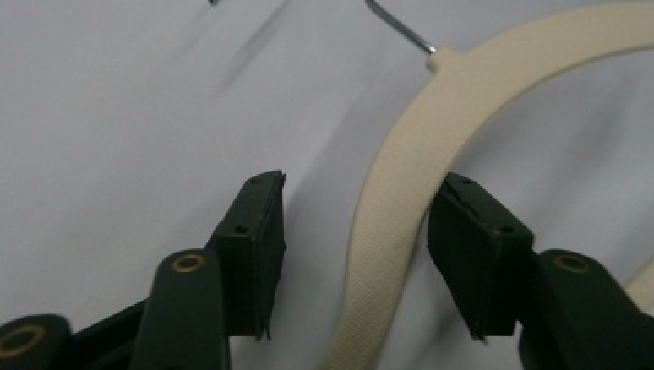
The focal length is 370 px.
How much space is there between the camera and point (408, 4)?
0.151m

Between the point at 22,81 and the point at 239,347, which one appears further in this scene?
the point at 22,81

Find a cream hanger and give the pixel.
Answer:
(401, 198)

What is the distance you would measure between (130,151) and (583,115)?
15.9 centimetres

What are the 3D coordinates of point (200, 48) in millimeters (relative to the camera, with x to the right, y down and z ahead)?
(-50, -54, 141)

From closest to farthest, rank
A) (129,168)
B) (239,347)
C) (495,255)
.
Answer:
(495,255) → (239,347) → (129,168)

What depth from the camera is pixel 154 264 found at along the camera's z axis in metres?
0.110

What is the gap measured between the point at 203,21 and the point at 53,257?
0.102 meters

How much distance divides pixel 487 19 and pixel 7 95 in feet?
0.614

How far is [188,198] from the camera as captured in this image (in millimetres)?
118

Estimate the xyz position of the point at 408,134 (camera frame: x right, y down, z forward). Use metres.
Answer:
(0.018, -0.012, 0.084)

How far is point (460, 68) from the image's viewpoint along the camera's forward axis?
0.097 meters

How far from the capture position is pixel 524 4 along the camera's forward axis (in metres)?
0.151

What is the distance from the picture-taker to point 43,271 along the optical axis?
10.9cm

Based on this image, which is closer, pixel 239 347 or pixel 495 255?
pixel 495 255

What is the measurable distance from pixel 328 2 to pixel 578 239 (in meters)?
0.126

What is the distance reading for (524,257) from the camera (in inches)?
2.68

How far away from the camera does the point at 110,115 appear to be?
129mm
